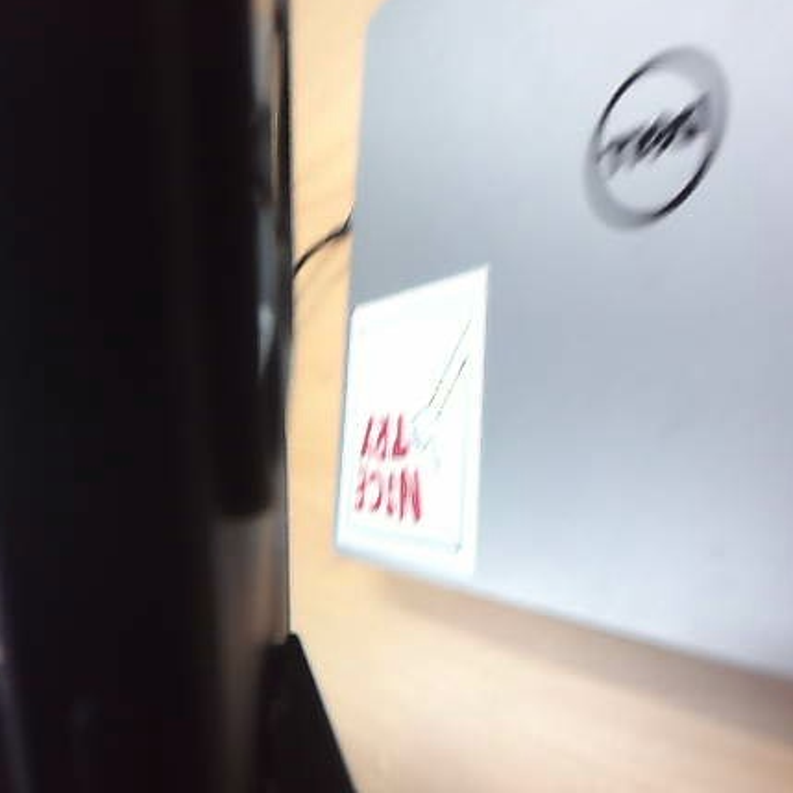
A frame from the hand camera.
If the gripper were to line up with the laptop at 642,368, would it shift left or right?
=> right
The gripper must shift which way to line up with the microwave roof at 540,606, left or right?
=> can't see any microwave roof
